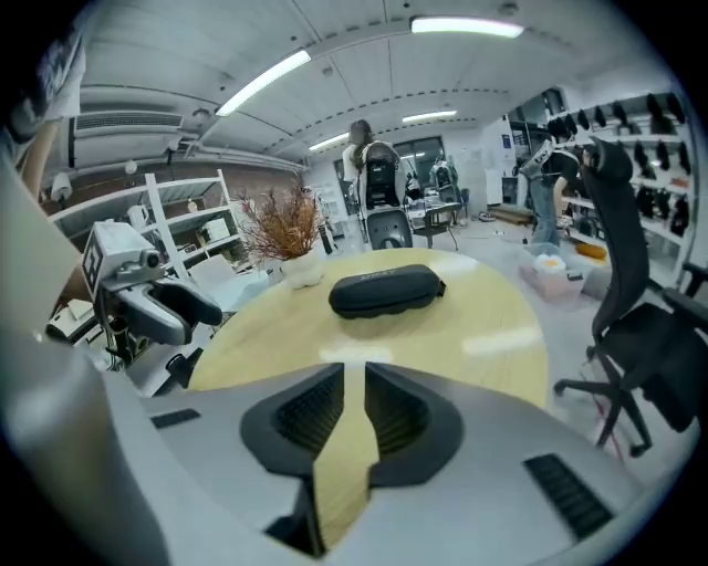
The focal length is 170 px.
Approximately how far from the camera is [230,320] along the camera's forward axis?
363mm

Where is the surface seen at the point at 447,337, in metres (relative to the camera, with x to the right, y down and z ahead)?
(0.108, 0.067, 0.172)

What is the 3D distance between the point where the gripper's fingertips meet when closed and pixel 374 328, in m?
0.122

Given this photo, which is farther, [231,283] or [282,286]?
[231,283]

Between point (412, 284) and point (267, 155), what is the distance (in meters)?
4.799

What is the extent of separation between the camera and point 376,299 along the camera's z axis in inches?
8.74

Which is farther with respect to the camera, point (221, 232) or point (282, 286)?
point (221, 232)

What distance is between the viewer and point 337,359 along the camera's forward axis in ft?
0.628

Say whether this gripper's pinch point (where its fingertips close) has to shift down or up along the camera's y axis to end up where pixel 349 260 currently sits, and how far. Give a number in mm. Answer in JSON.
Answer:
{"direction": "up", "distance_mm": 114}

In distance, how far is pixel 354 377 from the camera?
163 mm

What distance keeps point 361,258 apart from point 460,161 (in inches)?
209.89

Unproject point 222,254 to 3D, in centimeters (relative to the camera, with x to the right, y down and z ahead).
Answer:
(-185.9, -35.6, 201.5)

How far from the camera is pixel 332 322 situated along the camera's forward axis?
261mm

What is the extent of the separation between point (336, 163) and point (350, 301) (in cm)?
517.4

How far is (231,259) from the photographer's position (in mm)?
2159

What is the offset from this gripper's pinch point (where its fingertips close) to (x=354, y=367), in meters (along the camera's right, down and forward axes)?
(0.008, 0.046, 0.069)

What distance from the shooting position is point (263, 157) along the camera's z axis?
9.344 feet

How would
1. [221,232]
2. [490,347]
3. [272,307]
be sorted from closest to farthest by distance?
1. [490,347]
2. [272,307]
3. [221,232]

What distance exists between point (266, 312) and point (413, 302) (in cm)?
31.2

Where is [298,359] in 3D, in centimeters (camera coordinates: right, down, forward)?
(-7.3, 10.7, 20.4)

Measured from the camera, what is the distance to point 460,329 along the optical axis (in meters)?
0.175

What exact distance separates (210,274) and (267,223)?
178.5 cm

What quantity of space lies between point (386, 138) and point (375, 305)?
5613 millimetres

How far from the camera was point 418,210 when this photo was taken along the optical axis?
6.283ft

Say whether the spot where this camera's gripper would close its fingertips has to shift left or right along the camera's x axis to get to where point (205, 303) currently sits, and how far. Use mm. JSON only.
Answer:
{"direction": "left", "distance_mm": 184}

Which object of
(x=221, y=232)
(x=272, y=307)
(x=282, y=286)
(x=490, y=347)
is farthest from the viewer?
(x=221, y=232)

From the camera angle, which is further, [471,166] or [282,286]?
[471,166]
